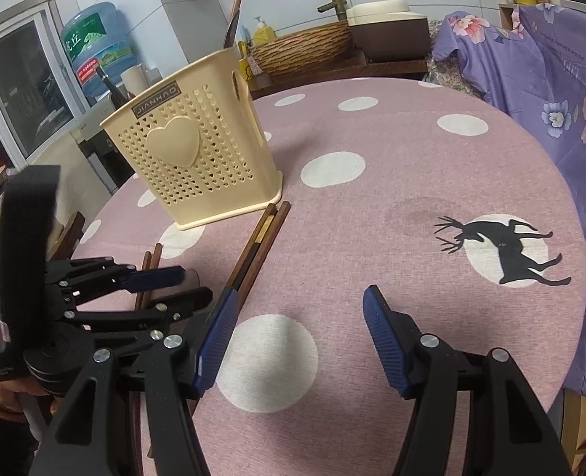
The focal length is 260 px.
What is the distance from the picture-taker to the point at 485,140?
0.221 m

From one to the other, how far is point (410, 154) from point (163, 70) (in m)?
1.034

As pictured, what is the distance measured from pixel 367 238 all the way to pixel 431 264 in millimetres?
53

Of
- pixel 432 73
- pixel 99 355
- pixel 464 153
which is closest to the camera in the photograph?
pixel 99 355

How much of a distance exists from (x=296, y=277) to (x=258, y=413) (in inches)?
3.94

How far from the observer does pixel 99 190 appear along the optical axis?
90.7 cm

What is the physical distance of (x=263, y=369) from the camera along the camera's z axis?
0.479 feet

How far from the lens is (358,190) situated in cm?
23.0

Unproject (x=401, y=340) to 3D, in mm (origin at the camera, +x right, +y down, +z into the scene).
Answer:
(35, 34, 76)

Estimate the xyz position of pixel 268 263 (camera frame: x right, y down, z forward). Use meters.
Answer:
(-0.019, 0.020, 0.207)

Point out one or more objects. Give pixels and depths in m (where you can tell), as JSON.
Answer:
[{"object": "purple flowered cloth", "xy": [573, 78]}, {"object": "water bottle", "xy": [93, 49]}, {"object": "wicker basket", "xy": [304, 47], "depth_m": 0.629}]

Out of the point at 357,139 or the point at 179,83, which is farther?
the point at 357,139

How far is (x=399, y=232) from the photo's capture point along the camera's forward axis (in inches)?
7.21

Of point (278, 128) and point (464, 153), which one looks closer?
point (464, 153)

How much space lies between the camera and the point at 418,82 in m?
0.395

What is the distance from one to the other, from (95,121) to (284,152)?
2.927ft

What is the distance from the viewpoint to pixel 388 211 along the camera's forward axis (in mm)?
202

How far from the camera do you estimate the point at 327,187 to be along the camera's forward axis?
0.816 feet
